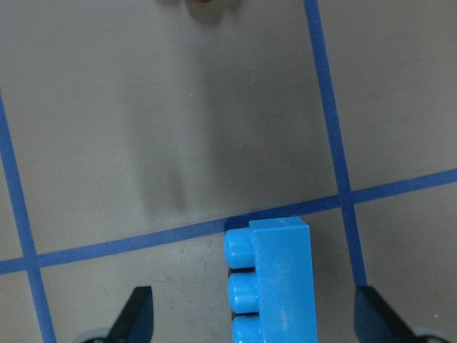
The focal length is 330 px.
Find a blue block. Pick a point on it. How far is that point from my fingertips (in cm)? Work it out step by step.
Where the fingertips would meet: at (256, 291), depth: about 16.0 cm
Blue block: at (272, 298), depth: about 22.2 cm
Forward = object depth - fingertip depth = 22.2 - 16.0 = 6.2 cm
Right of the fingertips: about 1.6 cm
Down from the fingertips: about 2.6 cm
Straight-line distance = sqrt(forward^2 + right^2 + down^2) = sqrt(6.2^2 + 1.6^2 + 2.6^2) = 6.9 cm
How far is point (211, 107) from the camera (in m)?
0.244
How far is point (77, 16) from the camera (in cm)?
23.8
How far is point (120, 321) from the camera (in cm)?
11.6
